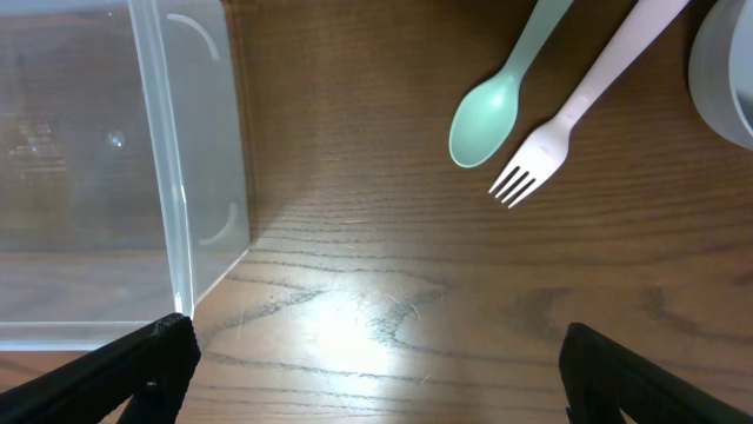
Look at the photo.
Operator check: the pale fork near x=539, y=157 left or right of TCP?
right

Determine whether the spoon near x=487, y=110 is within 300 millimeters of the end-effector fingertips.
Yes.

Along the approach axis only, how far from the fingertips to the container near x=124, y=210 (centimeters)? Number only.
16.4

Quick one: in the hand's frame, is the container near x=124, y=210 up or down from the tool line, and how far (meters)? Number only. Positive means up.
-0.037

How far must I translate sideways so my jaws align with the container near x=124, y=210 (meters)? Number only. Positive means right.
-0.172

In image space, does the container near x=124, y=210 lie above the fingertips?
Yes.

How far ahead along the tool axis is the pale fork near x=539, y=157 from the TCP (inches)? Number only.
5.7

